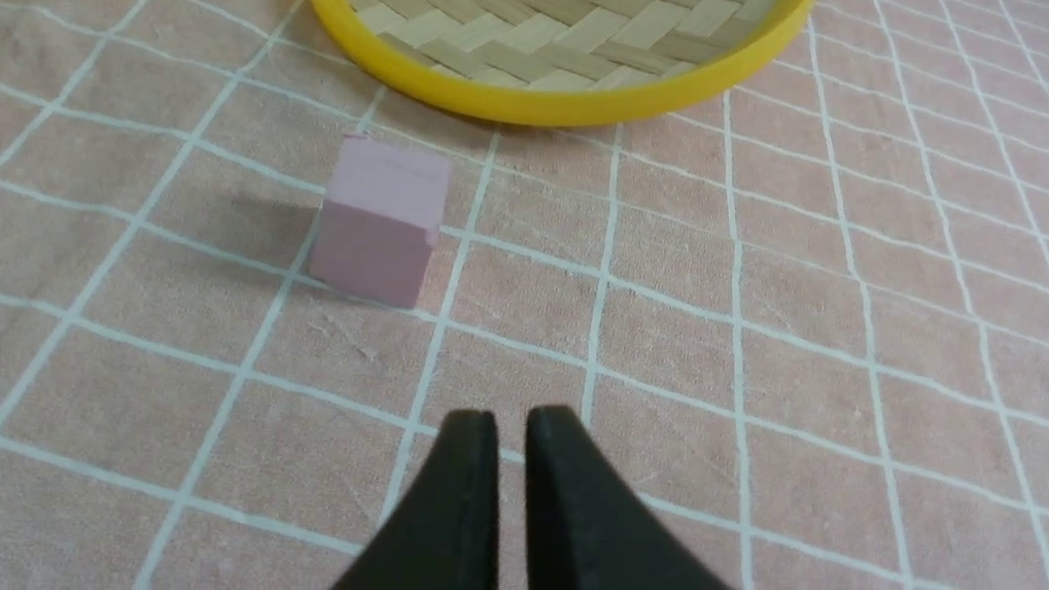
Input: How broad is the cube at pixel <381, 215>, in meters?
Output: 0.033 m.
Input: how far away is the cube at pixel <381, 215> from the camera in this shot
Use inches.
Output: 10.3 in.
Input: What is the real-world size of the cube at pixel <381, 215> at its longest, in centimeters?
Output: 4.6 cm.
